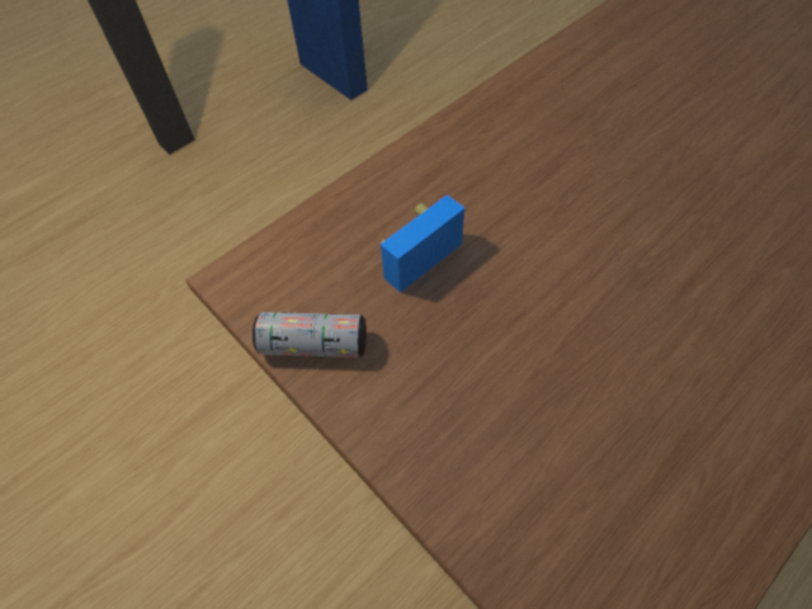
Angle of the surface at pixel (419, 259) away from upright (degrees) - 0°
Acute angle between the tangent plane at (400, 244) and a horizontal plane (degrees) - 0°
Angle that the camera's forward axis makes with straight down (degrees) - 33°
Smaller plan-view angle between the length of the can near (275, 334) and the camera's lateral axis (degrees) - 3°
